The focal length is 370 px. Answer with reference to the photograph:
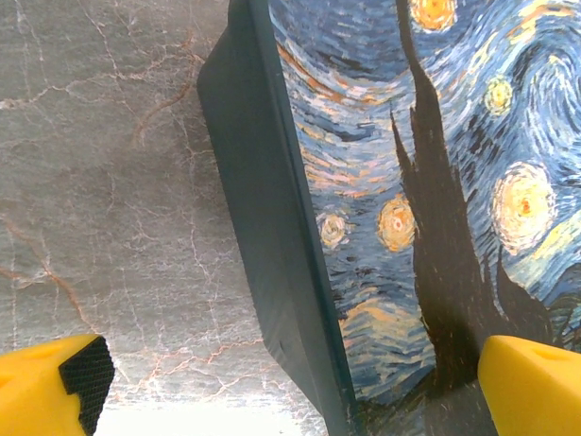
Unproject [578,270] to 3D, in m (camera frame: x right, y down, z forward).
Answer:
(0.081, 0.015, 0.104)

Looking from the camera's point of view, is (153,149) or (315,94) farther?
(153,149)

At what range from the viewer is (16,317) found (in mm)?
117

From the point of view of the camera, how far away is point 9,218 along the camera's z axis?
0.114 meters

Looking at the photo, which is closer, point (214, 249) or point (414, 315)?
point (414, 315)

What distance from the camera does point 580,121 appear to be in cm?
9.8

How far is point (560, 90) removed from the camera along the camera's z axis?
9.3 centimetres

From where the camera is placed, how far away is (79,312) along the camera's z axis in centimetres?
12.4

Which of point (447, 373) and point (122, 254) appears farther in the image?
point (122, 254)

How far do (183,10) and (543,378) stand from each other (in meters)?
0.146

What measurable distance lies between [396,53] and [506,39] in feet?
0.104

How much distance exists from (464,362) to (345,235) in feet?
0.155

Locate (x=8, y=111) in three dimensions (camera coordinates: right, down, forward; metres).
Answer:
(-0.086, -0.033, 0.112)

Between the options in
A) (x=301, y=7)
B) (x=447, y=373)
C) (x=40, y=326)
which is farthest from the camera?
(x=40, y=326)

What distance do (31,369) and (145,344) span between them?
6.4 centimetres

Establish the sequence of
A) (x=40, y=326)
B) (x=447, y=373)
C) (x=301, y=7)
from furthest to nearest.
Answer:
(x=40, y=326)
(x=447, y=373)
(x=301, y=7)

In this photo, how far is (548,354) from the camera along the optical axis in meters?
0.079

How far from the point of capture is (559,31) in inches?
3.57

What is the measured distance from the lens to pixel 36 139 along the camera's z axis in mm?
115

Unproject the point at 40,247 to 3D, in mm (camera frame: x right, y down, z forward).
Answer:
(-80, 9, 118)

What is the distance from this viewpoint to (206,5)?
0.131 meters

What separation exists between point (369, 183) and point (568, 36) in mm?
68
